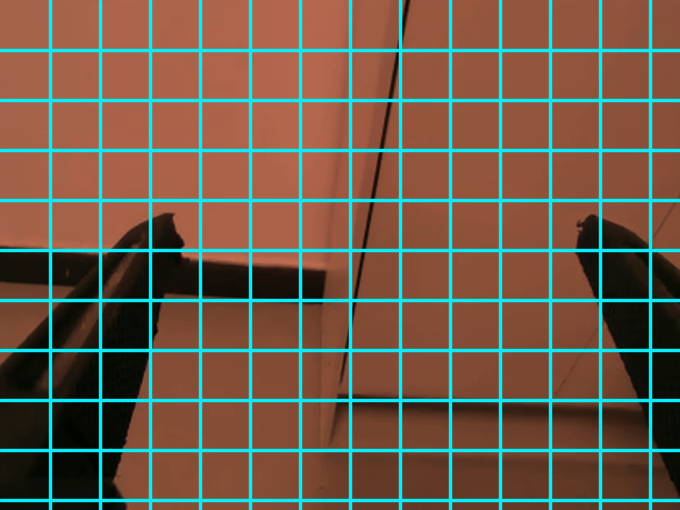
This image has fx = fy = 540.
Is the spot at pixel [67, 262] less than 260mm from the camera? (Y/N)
N.
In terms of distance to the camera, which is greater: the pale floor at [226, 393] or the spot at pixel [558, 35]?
The pale floor at [226, 393].
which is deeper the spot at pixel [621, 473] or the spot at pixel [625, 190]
The spot at pixel [621, 473].
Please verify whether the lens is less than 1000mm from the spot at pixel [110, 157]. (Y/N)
Y.
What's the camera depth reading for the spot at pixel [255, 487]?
520mm.
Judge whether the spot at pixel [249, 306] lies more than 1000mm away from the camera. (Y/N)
N.
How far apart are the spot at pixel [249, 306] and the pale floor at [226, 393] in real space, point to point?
120mm.
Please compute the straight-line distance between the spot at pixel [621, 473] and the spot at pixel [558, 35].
509mm.
